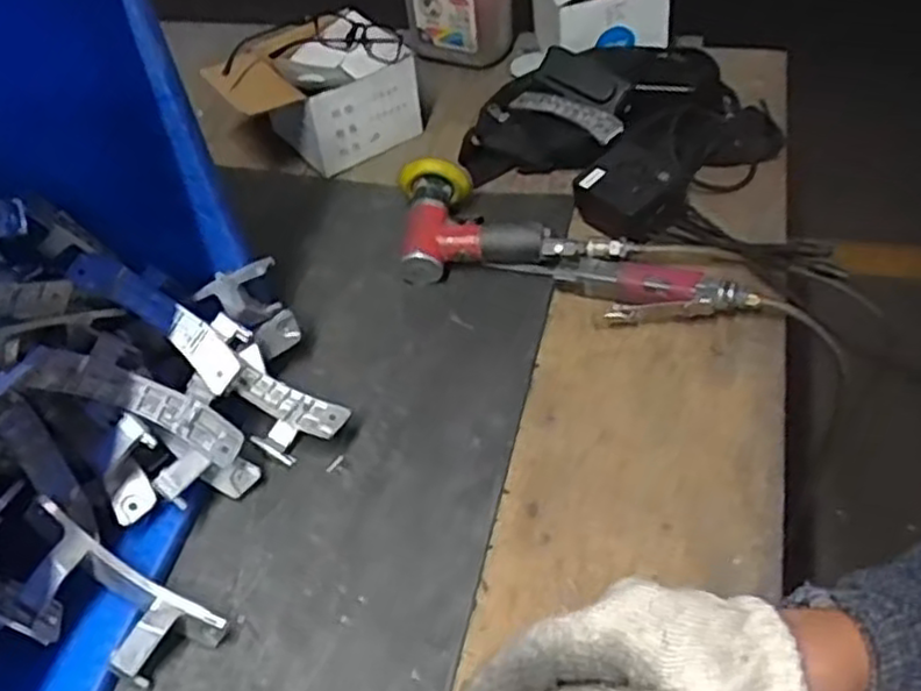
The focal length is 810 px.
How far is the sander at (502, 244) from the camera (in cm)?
75.6
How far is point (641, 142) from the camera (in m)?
0.79
